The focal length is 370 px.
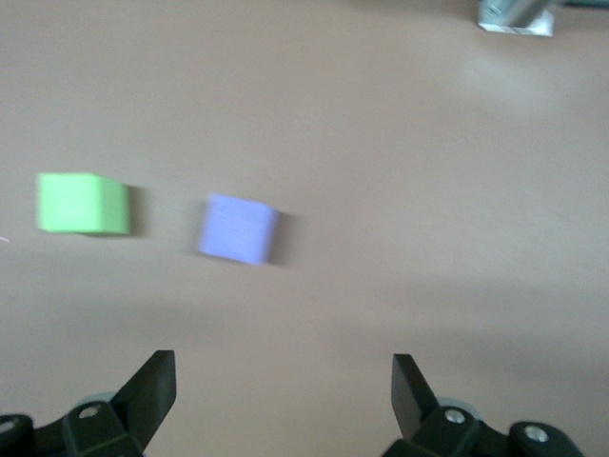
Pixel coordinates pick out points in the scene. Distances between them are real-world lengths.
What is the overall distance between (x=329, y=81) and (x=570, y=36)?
0.295m

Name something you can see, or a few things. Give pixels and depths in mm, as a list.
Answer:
- purple block (238, 228): 379 mm
- green block (83, 203): 379 mm

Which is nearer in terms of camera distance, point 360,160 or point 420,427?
point 420,427

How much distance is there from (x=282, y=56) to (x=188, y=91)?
12.1cm

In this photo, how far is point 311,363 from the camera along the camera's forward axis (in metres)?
0.429

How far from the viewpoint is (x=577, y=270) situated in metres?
0.430

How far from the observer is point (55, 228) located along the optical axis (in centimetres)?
37.8

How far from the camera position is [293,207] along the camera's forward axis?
43.7 cm

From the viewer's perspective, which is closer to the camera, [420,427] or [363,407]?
[420,427]

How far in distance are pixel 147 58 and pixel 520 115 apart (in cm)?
45.7

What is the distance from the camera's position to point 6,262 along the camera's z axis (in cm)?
43.9

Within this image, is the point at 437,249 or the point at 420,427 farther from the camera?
the point at 437,249

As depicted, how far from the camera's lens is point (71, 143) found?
444mm

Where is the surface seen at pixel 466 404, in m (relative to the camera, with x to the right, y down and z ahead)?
(0.185, 0.199, 0.425)

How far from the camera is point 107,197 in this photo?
1.303 feet

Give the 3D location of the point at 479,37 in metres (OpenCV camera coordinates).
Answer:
(0.208, -0.237, 0.443)

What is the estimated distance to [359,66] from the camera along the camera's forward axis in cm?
44.4

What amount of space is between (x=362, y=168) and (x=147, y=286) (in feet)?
0.955
